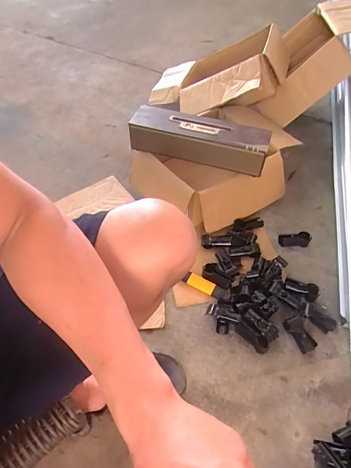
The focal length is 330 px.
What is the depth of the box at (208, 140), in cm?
89.6
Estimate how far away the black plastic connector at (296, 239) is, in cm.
89.5
